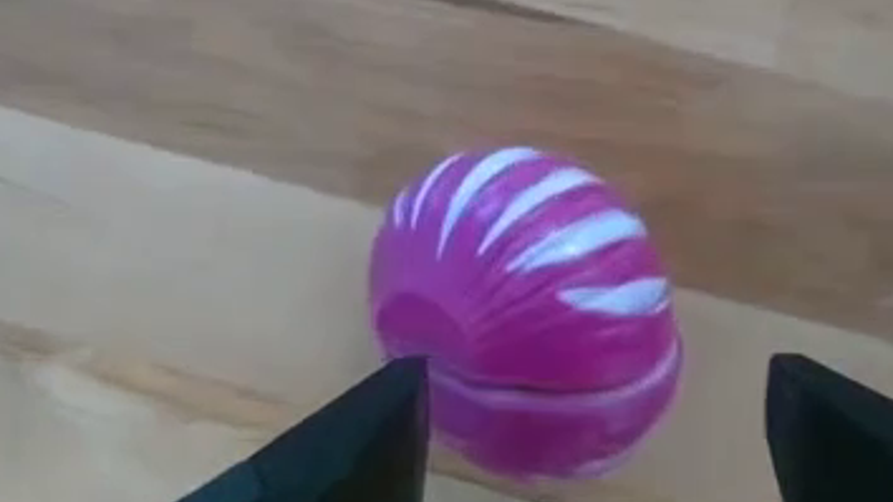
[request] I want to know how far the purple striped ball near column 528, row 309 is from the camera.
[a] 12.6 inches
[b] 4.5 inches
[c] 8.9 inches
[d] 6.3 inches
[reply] b
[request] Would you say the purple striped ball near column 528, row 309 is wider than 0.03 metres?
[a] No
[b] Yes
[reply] b
